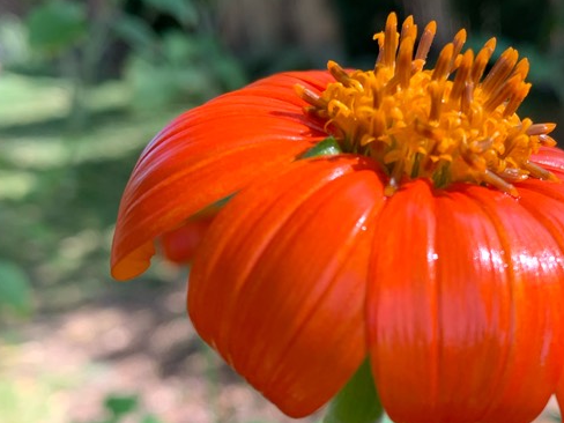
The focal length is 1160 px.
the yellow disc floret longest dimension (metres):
0.025
